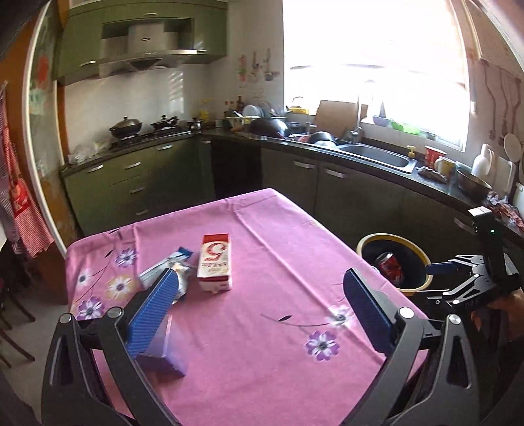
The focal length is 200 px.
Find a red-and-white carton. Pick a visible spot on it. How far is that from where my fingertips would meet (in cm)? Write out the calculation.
Where the fingertips would meet: pixel (259, 267), depth ≈ 13.1 cm
Red-and-white carton: pixel (213, 274), depth ≈ 29.9 cm
Forward = object depth − fingertip depth = 29.9 − 13.1 = 16.8 cm
Right of the fingertips ≈ -7.2 cm
Down from the fingertips ≈ 5.8 cm
Straight-line distance = √(forward² + right² + down²) = √(16.8² + (-7.2)² + 5.8²) = 19.2 cm
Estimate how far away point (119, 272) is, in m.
0.327
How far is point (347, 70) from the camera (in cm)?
106.7
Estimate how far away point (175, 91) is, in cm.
177.5
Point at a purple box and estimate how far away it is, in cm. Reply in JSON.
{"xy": [164, 357], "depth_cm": 14.3}
